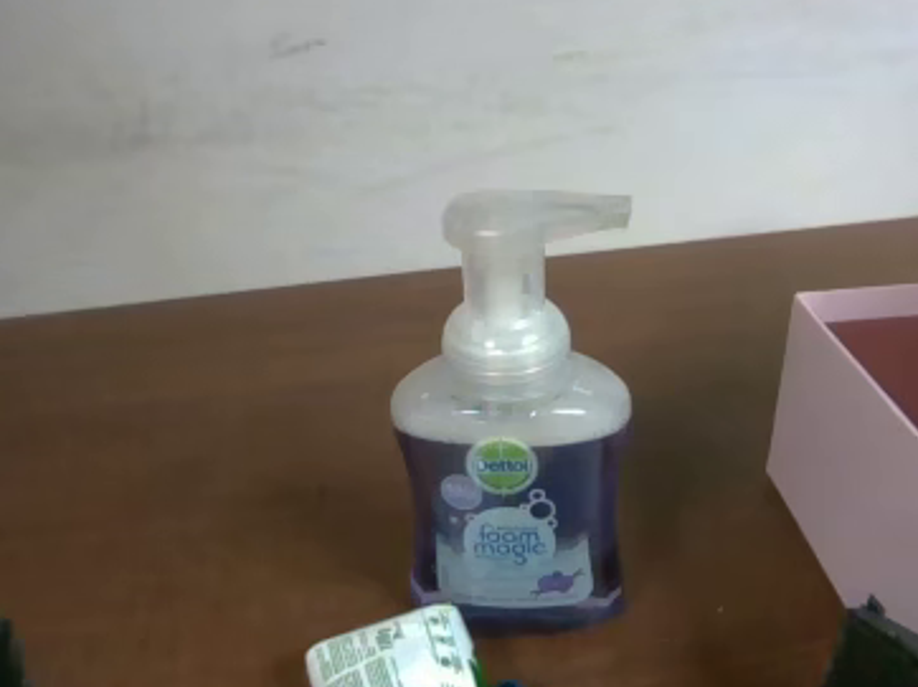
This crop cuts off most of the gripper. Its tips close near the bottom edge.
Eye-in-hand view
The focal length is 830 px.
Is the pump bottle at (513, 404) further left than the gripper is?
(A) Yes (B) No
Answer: (B) No
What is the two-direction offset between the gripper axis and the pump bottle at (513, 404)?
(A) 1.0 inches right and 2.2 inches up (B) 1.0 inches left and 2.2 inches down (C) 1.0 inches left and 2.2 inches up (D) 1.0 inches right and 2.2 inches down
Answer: (D) 1.0 inches right and 2.2 inches down
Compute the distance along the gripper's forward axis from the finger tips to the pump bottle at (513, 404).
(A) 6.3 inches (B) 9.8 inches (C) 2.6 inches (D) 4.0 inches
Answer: (A) 6.3 inches
